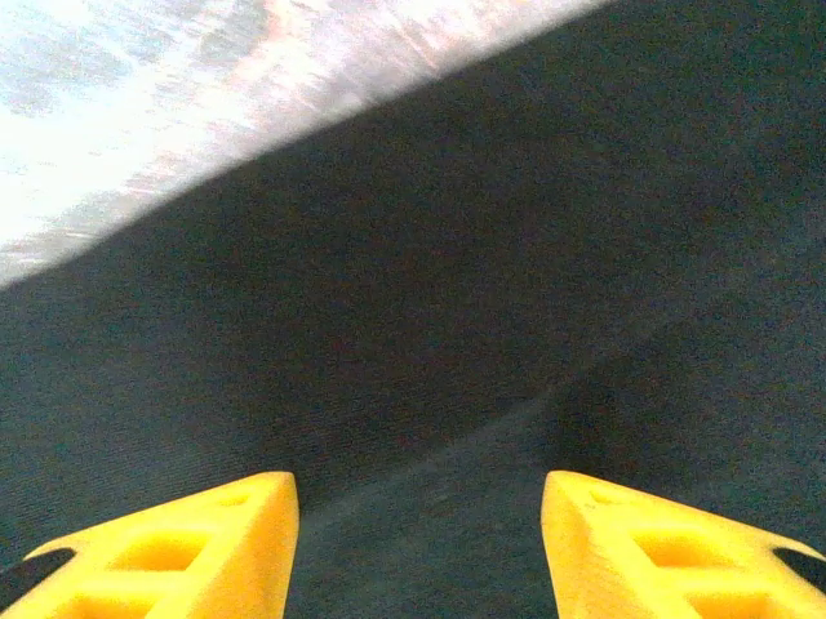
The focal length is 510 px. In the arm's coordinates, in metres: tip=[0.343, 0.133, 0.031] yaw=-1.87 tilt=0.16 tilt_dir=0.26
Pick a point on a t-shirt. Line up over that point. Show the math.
T-shirt: pixel (426, 310)
Spot straight below the gripper: (425, 452)
Gap right in the picture ≈ 0.000 m
Gap up in the picture ≈ 0.031 m
Picture right, in the arm's axes = (cos(yaw), sin(yaw)) = (cos(-1.87), sin(-1.87)) = (-0.295, -0.956)
Picture up, in the arm's axes = (-sin(yaw), cos(yaw)) = (0.956, -0.295)
Move = gap right × picture right + gap up × picture up = 0.000 × (-0.295, -0.956) + 0.031 × (0.956, -0.295) = (0.030, -0.009) m
New position = tip + move = (0.343, 0.133) + (0.030, -0.009) = (0.373, 0.124) m
Length of the move = √(0.030² + (-0.009)²) = 0.031 m
Already lined up (within 0.02 m)? 0.031 ≥ 0.02, so no
